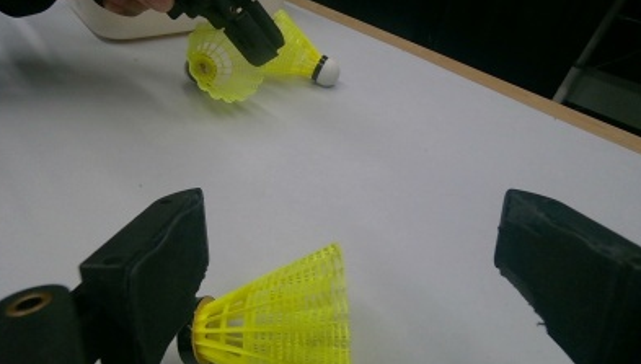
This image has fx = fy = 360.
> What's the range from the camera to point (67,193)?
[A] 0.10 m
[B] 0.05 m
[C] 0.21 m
C
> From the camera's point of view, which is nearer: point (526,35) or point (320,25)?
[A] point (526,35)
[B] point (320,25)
B
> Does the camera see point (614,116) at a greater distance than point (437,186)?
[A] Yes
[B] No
A
